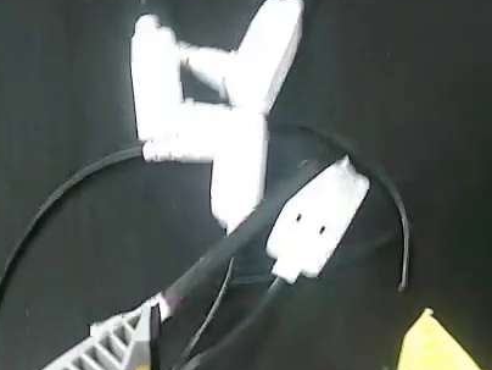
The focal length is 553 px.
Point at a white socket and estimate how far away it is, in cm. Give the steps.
Location: (317, 220)
Endpoints: (282, 278), (348, 158)
Span in pixels = sqrt((348 - 282)^2 + (278 - 158)^2) = 137 px
True span ≈ 6.3 cm
Depth = focal length * true span / span in pixels = 553 * 6.3 / 137 = 25.4 cm
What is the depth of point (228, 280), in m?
0.270
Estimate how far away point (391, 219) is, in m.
0.269
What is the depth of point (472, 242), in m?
0.265
